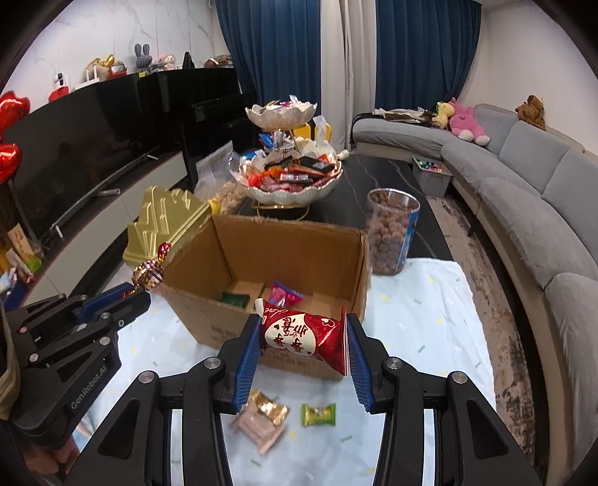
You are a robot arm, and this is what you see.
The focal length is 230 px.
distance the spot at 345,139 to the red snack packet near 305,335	260 centimeters
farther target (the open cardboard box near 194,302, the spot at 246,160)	the spot at 246,160
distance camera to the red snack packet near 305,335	10 centimeters
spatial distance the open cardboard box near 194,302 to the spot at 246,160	68 centimeters
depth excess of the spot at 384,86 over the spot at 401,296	149 centimeters
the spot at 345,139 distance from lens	228 centimeters
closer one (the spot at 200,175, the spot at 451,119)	the spot at 200,175
